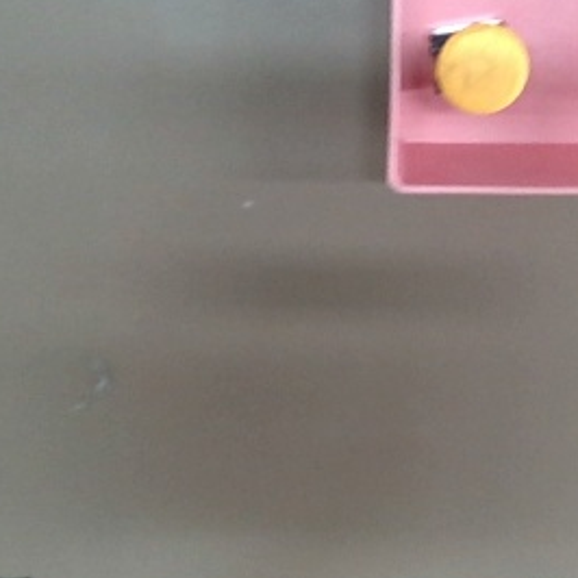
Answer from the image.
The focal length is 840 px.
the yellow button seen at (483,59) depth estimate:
36.2 cm
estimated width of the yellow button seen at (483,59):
4.0 cm
